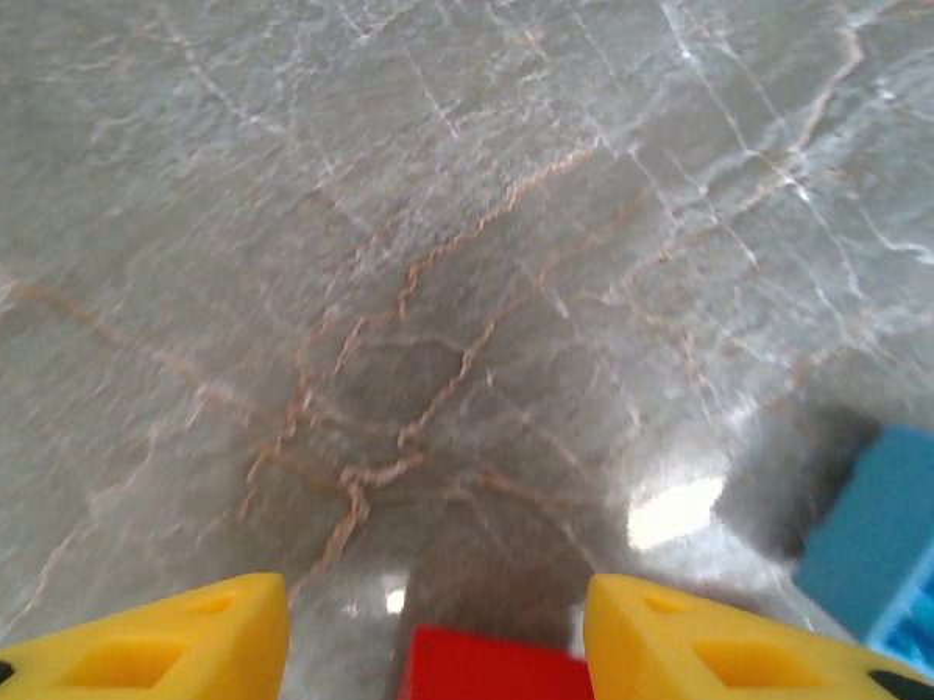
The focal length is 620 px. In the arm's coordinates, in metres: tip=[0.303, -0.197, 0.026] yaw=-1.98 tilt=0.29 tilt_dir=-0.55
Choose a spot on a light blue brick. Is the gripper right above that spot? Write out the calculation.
Light blue brick: at (880, 532)
Spot straight below the gripper: (432, 557)
Gap right in the picture ≈ 0.068 m
Gap up in the picture ≈ 0.010 m
Picture right, in the arm's axes = (cos(yaw), sin(yaw)) = (cos(-1.98), sin(-1.98)) = (-0.398, -0.917)
Picture up, in the arm's axes = (-sin(yaw), cos(yaw)) = (0.917, -0.398)
Move = gap right × picture right + gap up × picture up = 0.068 × (-0.398, -0.917) + 0.010 × (0.917, -0.398) = (-0.018, -0.066) m
Goal = tip + move = (0.303, -0.197) + (-0.018, -0.066) = (0.285, -0.263) m
Length of the move = √((-0.018)² + (-0.066)²) = 0.068 m
Lined up (within 0.02 m)? 0.068 ≥ 0.02, so no
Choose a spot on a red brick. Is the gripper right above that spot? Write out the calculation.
Red brick: at (496, 692)
Spot straight below the gripper: (432, 557)
Gap right in the picture ≈ 0.010 m
Gap up in the picture ≈ -0.015 m
Picture right, in the arm's axes = (cos(yaw), sin(yaw)) = (cos(-1.98), sin(-1.98)) = (-0.398, -0.917)
Picture up, in the arm's axes = (-sin(yaw), cos(yaw)) = (0.917, -0.398)
Move = gap right × picture right + gap up × picture up = 0.010 × (-0.398, -0.917) + (-0.015) × (0.917, -0.398) = (-0.018, -0.003) m
Goal = tip + move = (0.303, -0.197) + (-0.018, -0.003) = (0.285, -0.200) m
Length of the move = √((-0.018)² + (-0.003)²) = 0.018 m
Lined up (within 0.02 m)? 0.018 < 0.02, so yes
